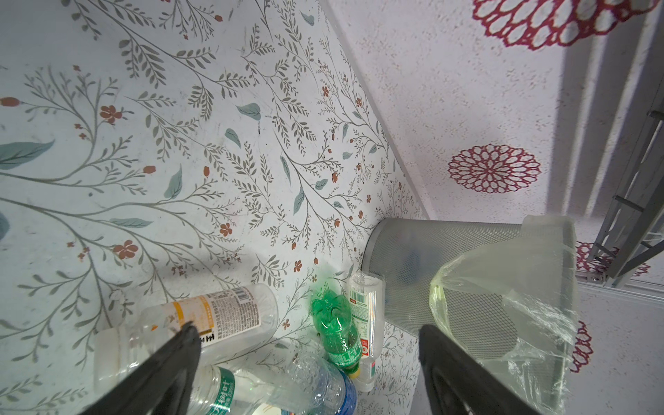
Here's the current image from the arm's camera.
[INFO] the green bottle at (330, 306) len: 15.7cm
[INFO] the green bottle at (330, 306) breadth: 5.6cm
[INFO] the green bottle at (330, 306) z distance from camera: 34.8cm
